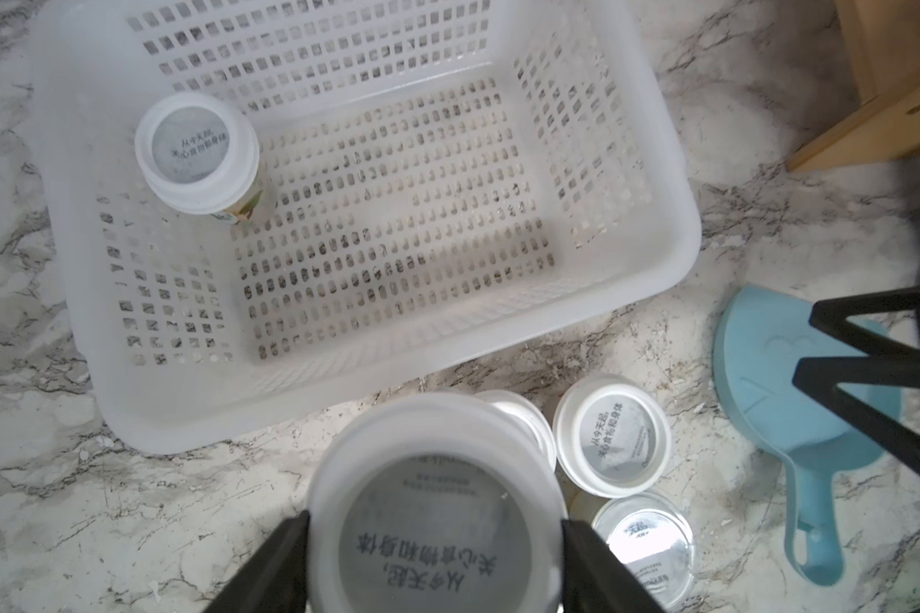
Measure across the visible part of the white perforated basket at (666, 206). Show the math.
Physical span ≈ 35.1 cm
Edges: (54, 237), (657, 83)
Span in pixels = √((657 - 54)² + (237 - 83)²) = 622 px
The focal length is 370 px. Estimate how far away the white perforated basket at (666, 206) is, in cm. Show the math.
Distance = focal length · physical span / span in pixels = 370 · 35.1 / 622 = 20.9 cm
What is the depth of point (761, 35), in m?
0.356
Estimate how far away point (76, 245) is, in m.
0.202
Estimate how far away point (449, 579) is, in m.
0.088
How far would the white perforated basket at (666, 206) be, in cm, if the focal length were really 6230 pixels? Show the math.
Distance = focal length · physical span / span in pixels = 6230 · 35.1 / 622 = 351.6 cm
